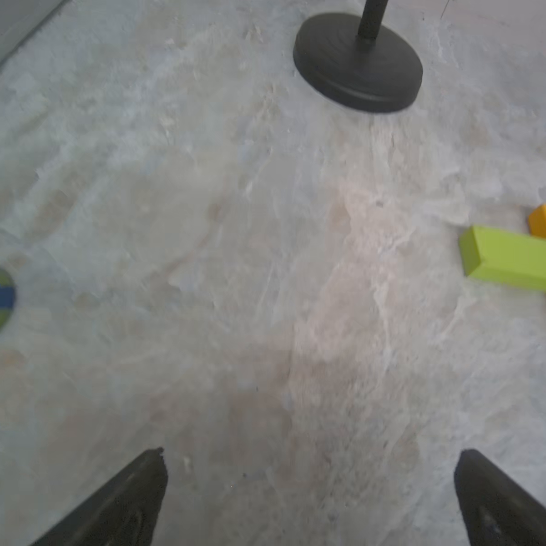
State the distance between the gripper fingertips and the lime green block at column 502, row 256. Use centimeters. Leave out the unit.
16.3
